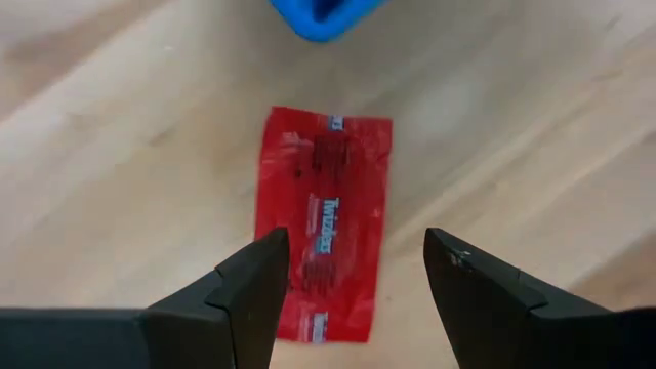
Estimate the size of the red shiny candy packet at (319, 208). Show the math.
Physical span ~ 11.2 cm
Edges: (307, 341), (329, 115)
Span in the image = sqrt((329 - 307)**2 + (341 - 115)**2) = 227 px
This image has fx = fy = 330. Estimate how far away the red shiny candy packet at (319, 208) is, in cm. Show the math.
Depth = focal length * physical span / span in the image = 330 * 11.2 / 227 = 16.3 cm
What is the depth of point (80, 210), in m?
0.154
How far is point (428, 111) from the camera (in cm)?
15.9
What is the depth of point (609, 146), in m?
0.166
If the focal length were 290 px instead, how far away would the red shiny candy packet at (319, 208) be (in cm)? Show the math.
Depth = focal length * physical span / span in the image = 290 * 11.2 / 227 = 14.3 cm
